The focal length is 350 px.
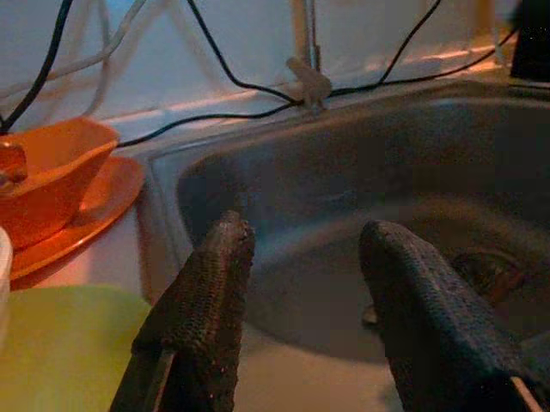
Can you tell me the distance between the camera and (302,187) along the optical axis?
49.1 cm

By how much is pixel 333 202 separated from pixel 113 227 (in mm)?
330

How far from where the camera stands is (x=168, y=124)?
1.557ft

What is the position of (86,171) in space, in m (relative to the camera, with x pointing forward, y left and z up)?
(0.235, 0.133, 0.025)

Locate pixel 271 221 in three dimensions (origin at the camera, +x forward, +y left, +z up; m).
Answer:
(0.485, 0.013, -0.019)

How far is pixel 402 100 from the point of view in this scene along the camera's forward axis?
52.0cm

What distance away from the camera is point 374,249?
0.091m

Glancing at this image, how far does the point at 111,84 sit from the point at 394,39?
0.438 m

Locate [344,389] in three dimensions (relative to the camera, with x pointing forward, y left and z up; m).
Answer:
(0.133, -0.024, -0.069)

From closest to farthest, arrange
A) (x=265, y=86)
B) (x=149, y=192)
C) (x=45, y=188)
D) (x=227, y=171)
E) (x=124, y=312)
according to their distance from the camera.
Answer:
(x=124, y=312)
(x=45, y=188)
(x=149, y=192)
(x=227, y=171)
(x=265, y=86)

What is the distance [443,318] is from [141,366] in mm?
53

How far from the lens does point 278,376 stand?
14.1 cm

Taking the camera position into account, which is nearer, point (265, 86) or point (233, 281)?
point (233, 281)

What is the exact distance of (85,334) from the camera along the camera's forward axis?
0.529ft

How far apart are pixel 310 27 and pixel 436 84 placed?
0.791ft

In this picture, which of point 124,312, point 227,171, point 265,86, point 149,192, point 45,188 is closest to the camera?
point 124,312

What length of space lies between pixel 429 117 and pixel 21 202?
0.500 m

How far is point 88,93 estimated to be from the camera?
17.08 inches

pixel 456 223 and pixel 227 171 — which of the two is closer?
pixel 227 171

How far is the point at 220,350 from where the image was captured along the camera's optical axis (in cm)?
6.4

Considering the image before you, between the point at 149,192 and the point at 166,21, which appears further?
the point at 166,21

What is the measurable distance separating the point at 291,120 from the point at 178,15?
194 mm

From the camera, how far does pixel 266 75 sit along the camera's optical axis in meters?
0.506
